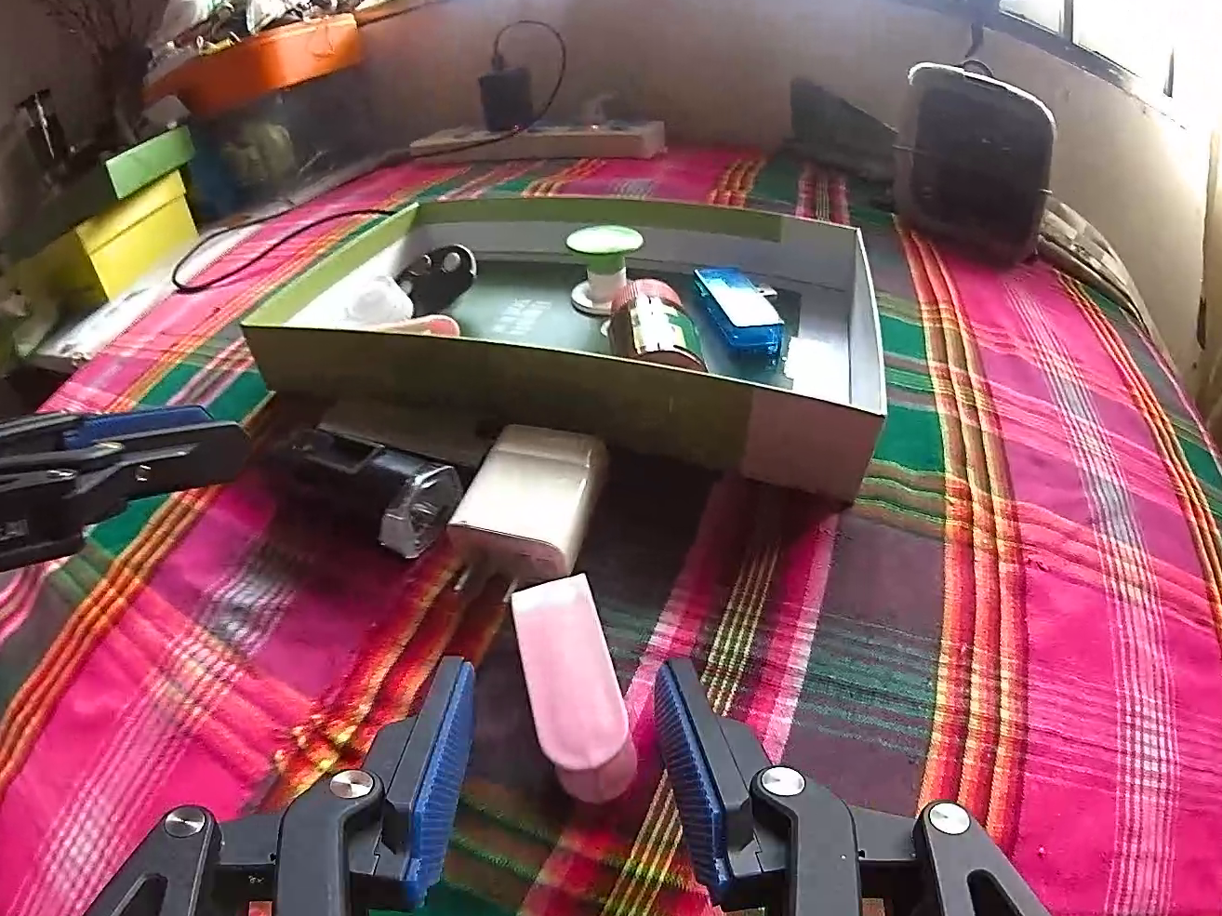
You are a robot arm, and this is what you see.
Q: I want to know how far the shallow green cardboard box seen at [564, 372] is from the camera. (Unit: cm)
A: approx. 16.3 centimetres
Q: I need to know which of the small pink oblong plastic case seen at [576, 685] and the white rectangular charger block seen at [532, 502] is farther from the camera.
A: the white rectangular charger block
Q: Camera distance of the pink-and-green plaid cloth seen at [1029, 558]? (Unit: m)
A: approx. 0.137 metres
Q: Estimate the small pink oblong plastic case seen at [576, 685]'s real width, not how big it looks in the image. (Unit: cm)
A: approx. 1.8 centimetres
